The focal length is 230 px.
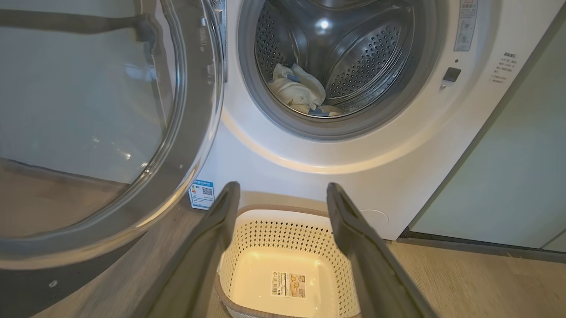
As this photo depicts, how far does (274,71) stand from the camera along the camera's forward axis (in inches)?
24.76

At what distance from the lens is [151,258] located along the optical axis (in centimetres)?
56.9

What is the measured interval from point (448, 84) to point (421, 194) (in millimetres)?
263

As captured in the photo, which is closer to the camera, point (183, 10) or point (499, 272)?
point (183, 10)

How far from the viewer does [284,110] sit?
48.5cm

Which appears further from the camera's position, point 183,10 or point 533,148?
point 533,148

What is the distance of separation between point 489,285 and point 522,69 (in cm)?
60.5

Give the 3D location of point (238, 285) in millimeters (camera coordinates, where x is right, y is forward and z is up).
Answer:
(-102, 534, -295)

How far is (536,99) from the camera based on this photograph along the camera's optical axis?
0.381m

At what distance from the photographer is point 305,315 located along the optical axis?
50.5 centimetres

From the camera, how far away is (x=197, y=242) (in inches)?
2.96

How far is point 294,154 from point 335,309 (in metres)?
0.359

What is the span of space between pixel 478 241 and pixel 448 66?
1.797 ft

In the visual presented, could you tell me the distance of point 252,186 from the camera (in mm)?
583

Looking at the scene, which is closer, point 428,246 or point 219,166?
point 219,166

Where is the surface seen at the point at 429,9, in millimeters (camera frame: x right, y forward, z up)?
(226, 336, 230)

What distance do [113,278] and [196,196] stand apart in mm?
260

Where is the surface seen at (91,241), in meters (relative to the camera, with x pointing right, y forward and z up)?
(-0.153, 0.178, -0.066)

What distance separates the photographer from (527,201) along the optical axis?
526 mm

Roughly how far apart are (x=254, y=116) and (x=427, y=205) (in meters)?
0.478

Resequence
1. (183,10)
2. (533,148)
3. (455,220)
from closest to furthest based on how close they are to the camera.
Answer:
1. (183,10)
2. (533,148)
3. (455,220)

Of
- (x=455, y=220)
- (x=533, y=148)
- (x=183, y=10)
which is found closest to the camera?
(x=183, y=10)

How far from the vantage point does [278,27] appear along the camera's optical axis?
0.653 meters
